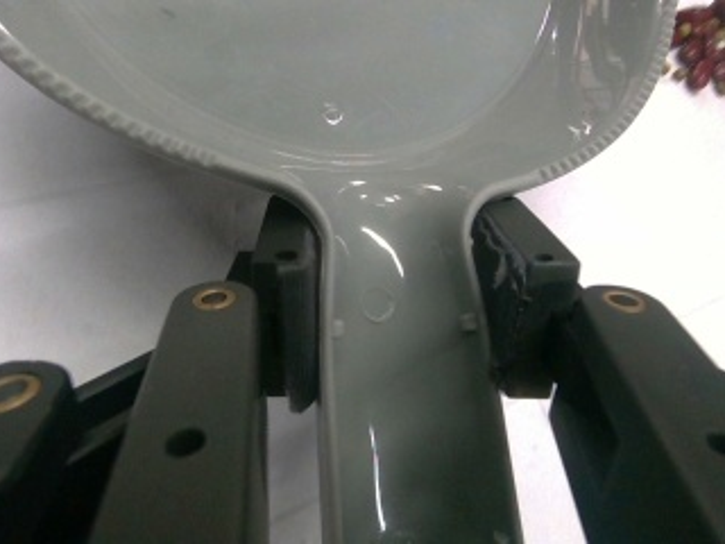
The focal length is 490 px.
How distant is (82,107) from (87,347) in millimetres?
57

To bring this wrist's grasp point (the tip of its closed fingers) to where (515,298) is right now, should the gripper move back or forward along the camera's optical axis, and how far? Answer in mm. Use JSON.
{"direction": "back", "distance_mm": 25}

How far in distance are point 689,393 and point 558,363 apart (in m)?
0.024

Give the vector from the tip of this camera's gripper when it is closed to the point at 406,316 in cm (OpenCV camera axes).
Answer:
(0.5, 1.3, -1.5)

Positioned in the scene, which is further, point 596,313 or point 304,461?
point 304,461

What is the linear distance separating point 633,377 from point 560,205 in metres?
0.119

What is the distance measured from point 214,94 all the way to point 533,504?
13.3cm

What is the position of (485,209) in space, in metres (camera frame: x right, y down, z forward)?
(0.025, -0.013, 0.100)

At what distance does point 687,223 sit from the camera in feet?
0.618

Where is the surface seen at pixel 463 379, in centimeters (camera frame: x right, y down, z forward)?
(1.8, 1.9, 8.8)

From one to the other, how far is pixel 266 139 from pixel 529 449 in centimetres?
10.9

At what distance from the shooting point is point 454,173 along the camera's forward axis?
110 millimetres

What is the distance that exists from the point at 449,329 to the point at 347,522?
37mm

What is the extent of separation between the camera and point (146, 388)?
6.0 centimetres

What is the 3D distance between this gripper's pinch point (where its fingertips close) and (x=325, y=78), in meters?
0.047

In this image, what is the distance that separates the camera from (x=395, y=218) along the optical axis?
101 mm

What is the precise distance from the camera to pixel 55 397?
0.191ft

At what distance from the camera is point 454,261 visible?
0.315ft

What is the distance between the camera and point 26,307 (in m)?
0.110

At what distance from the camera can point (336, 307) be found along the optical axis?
91 millimetres

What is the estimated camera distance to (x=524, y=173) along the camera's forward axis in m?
0.106

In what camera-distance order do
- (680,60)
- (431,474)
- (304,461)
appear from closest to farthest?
1. (431,474)
2. (304,461)
3. (680,60)

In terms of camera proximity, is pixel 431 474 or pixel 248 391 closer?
pixel 248 391

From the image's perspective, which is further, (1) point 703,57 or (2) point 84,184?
(1) point 703,57

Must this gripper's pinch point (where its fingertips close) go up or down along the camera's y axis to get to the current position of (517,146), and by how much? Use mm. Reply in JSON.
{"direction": "up", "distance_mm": 25}

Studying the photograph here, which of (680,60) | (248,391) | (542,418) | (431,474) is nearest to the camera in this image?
(248,391)

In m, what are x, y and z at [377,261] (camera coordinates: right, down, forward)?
(0.003, -0.002, 0.097)
